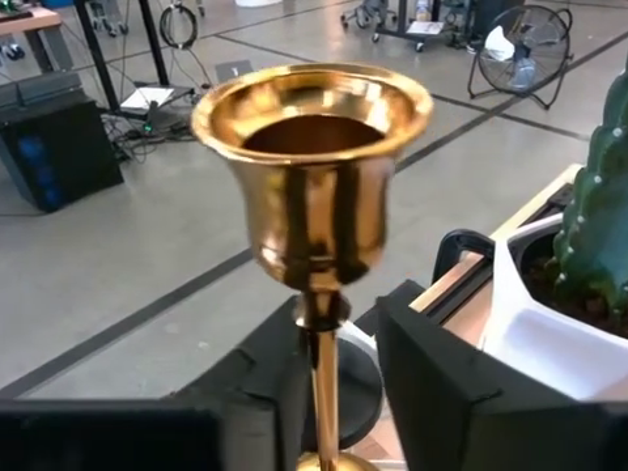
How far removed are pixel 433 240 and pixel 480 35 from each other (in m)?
2.892

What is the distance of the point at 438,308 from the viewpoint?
1.488ft

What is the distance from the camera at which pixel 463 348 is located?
0.075 metres

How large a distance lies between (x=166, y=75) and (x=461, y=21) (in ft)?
9.113

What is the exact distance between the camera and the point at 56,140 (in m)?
2.052

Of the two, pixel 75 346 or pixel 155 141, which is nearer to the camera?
pixel 75 346

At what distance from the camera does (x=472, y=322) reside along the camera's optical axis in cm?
45.2

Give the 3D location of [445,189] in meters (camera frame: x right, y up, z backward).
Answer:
(0.685, 0.241, -2.225)

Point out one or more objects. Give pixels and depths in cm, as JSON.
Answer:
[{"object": "upright gold candle stick holder", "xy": [317, 183], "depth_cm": 6.7}]

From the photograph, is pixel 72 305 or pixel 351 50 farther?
pixel 351 50

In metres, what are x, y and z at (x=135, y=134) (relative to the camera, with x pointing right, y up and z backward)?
(-1.189, 0.675, -2.792)

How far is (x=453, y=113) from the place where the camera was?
9.567 feet

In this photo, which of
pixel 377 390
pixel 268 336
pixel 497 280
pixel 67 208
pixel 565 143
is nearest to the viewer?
pixel 268 336

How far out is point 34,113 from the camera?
1.956 meters

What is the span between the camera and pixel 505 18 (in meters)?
2.925

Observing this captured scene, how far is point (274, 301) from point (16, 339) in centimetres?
97.8

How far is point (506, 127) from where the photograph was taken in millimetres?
2722

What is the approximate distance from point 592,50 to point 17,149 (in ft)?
14.356
